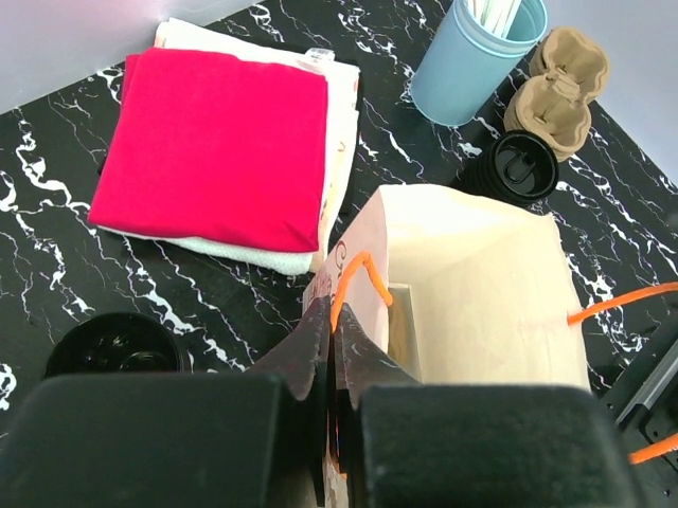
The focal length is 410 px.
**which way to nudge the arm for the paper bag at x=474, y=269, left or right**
right

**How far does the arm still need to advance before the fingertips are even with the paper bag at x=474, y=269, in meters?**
0.101

